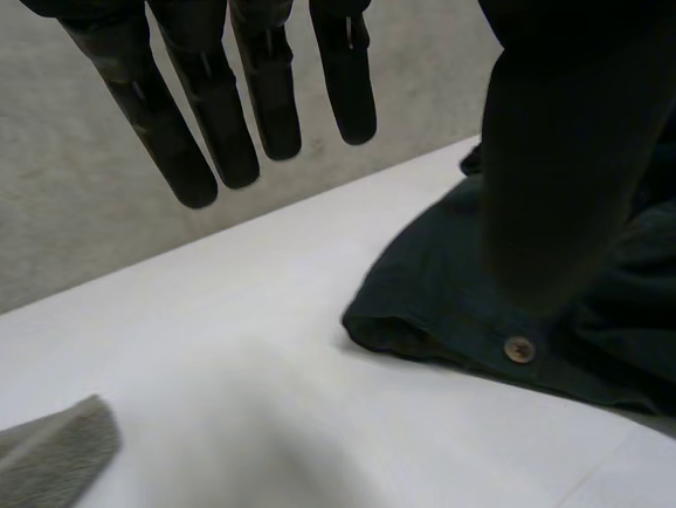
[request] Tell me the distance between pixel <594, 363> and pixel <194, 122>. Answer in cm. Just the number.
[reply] 52.9
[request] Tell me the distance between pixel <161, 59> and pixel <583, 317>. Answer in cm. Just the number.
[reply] 54.0
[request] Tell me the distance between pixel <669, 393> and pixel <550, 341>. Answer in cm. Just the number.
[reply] 6.3
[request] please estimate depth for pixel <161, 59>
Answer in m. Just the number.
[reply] 0.560
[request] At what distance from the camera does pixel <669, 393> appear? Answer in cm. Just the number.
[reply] 23.7
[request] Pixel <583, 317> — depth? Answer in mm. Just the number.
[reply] 265
